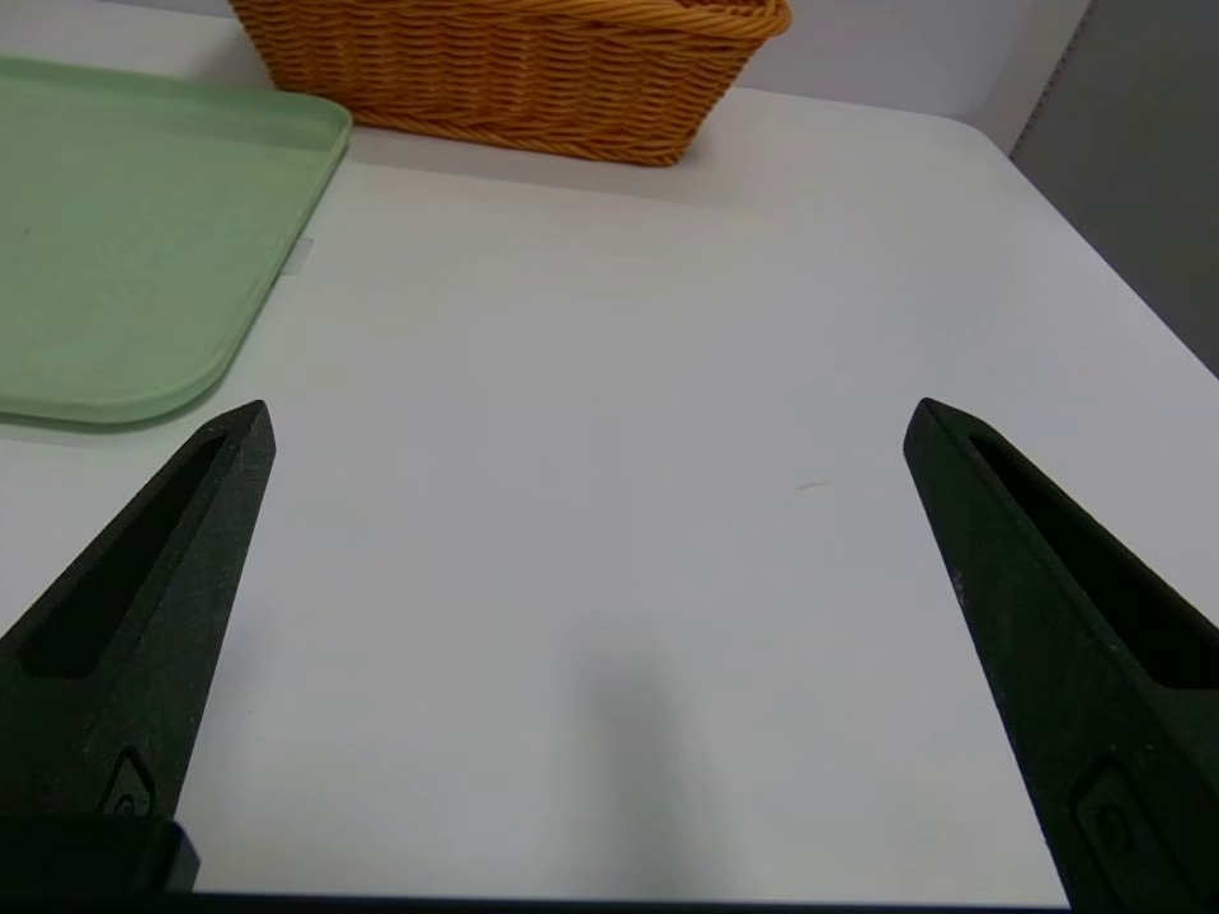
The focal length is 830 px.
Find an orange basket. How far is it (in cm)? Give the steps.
Location: (574, 78)
Opposite edges: (273, 82), (732, 82)
Apparent size = 732 - 273 = 459 px
Actual size ≈ 23.8 cm
Distance = focal length × actual size / apparent size = 830 × 23.8 / 459 = 43.0 cm
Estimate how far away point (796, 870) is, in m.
0.180
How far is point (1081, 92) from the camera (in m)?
0.628
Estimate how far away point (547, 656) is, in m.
0.214
